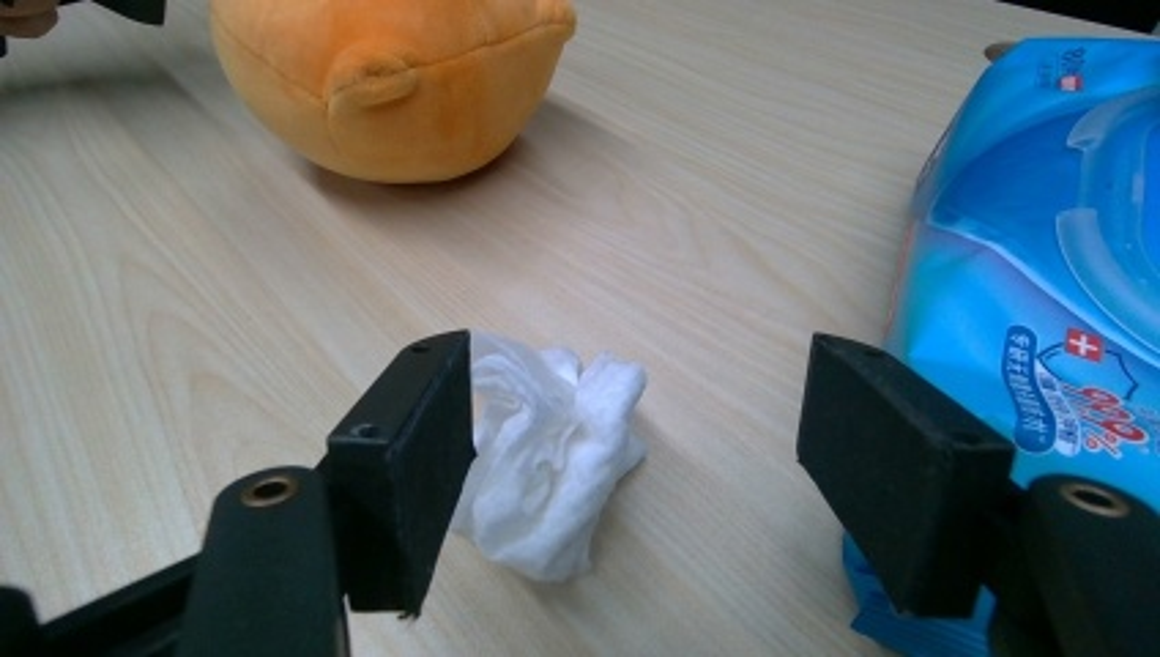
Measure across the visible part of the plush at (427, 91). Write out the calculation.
Real size ≈ 12.4 cm
Endpoints: (236, 91), (545, 91)
Size in the image = 545 - 236 = 309 px
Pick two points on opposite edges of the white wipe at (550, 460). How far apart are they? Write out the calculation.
Real size ≈ 6.3 cm
Endpoints: (539, 579), (562, 350)
Size in the image = √((562 - 539)² + (579 - 350)²) = 230 px
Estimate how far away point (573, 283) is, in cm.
22.6
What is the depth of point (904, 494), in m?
0.074
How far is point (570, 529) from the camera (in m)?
0.137
